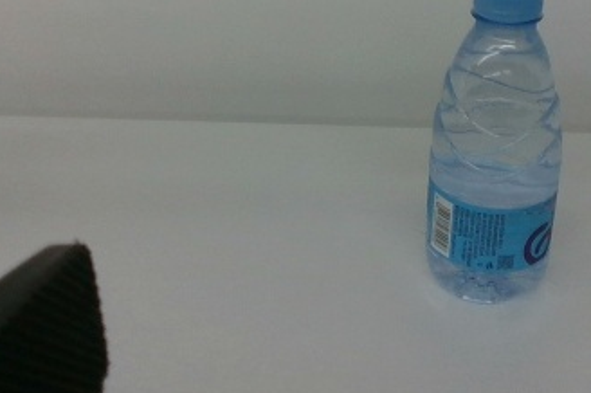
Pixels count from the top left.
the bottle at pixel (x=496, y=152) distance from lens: 37.0 cm
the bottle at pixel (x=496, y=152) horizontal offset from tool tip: Right by 5.4 cm
